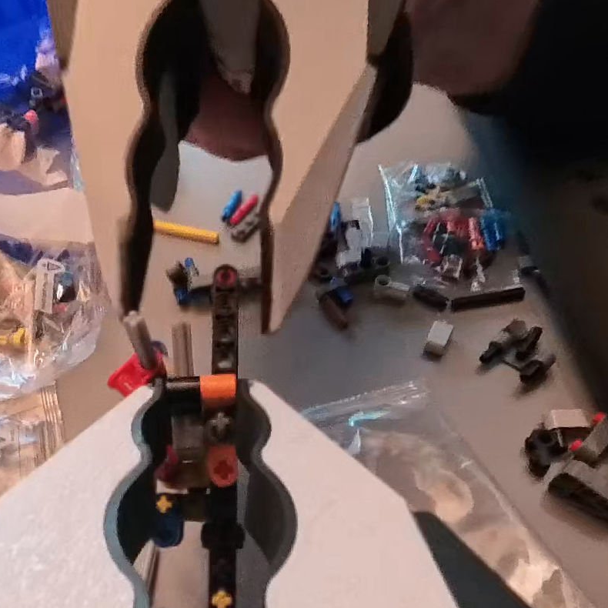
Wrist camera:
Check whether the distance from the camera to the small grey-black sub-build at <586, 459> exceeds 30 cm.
nope
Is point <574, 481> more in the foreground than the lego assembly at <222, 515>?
nope
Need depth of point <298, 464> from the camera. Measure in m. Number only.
0.102
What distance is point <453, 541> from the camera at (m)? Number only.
0.087
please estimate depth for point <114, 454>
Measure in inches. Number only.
3.9
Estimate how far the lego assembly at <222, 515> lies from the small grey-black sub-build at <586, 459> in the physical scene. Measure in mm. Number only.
155
